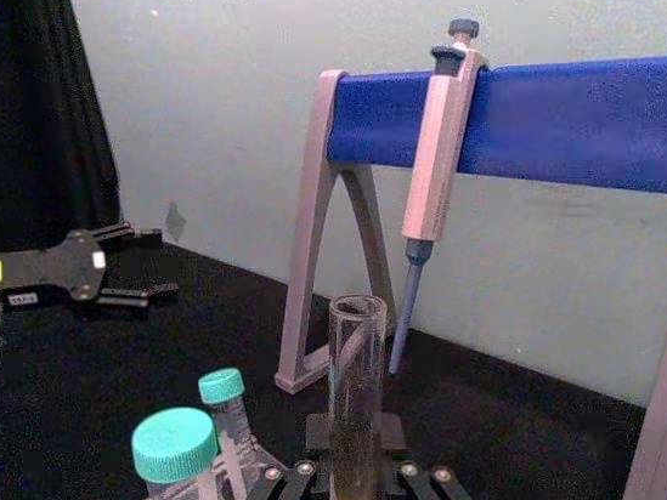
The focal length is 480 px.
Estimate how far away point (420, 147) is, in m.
0.302
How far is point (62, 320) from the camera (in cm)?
59.8
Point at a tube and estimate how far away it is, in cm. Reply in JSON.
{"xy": [356, 404], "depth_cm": 13.8}
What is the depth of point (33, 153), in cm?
89.0
